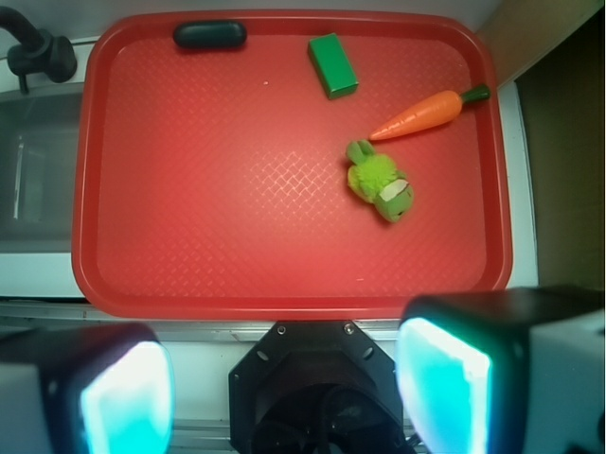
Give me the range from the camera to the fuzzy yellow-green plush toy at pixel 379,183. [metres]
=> It's roughly 0.275 metres from the lens.
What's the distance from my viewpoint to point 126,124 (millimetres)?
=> Estimated at 306 millimetres.
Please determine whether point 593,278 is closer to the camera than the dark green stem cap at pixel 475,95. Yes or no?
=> yes
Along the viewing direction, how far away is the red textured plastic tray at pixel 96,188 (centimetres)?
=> About 29.7 centimetres.
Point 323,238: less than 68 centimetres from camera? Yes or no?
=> yes
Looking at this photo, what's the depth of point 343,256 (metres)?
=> It's 0.298 metres away.
